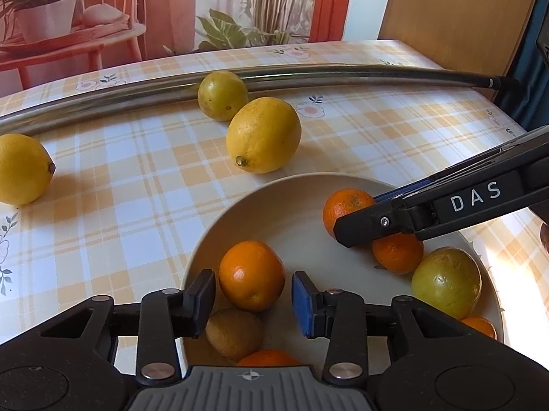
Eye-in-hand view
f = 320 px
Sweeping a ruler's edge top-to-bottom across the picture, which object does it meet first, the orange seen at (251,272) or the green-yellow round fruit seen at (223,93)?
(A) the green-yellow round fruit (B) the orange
(A) the green-yellow round fruit
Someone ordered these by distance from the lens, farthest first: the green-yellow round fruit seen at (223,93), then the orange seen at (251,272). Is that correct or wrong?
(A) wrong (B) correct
(B) correct
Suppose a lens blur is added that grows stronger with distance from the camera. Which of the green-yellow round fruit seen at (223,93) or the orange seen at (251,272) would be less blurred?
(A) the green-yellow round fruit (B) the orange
(B) the orange
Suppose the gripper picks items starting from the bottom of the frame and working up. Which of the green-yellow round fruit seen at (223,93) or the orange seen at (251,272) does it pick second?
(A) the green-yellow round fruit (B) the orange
(A) the green-yellow round fruit
